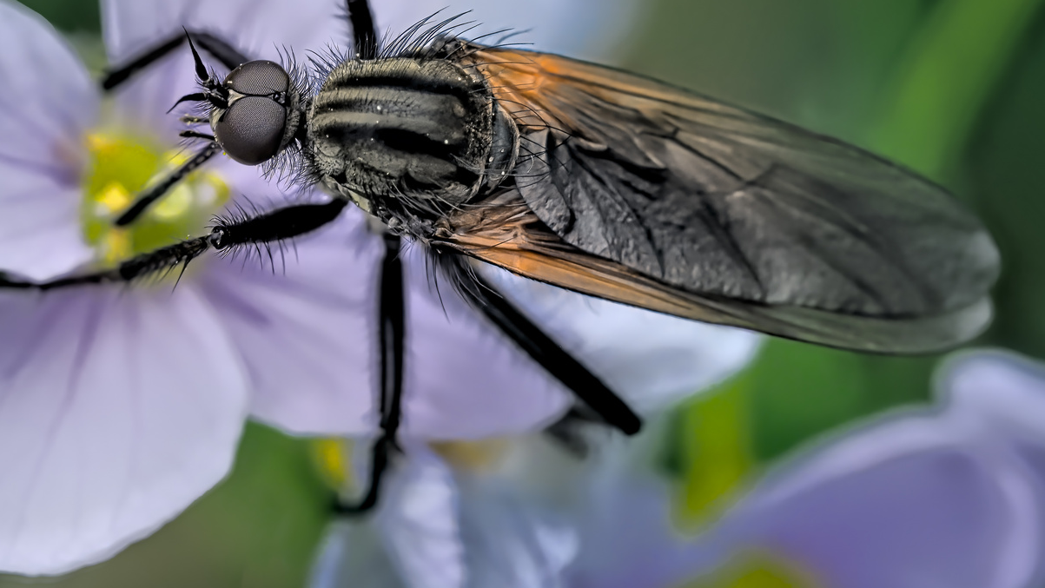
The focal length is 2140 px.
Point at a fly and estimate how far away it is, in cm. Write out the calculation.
Pixel: (567, 194)
Endpoints: (109, 82), (988, 285)
Size in pixels = √((988 - 109)² + (285 - 82)²) = 902 px
Real size ≈ 1.5 cm
Distance from the camera = focal length · real size / size in pixels = 2140 · 1.5 / 902 = 3.6 cm
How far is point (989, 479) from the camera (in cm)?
3.4
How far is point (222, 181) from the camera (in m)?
0.036
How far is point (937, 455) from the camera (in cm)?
3.4
